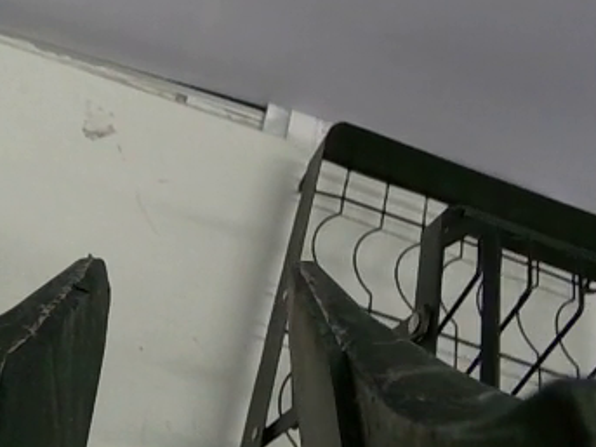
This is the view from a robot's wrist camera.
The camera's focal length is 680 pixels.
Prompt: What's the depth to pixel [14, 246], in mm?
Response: Estimated at 467 mm.

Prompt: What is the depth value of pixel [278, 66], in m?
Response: It's about 0.592 m away.

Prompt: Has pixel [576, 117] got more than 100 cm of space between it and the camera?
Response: no

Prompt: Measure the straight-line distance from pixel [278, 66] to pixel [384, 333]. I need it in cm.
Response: Somewhere around 51.3 cm.

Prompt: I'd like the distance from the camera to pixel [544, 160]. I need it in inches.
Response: It's roughly 25.7 in from the lens.

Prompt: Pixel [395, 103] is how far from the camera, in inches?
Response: 24.1 in.

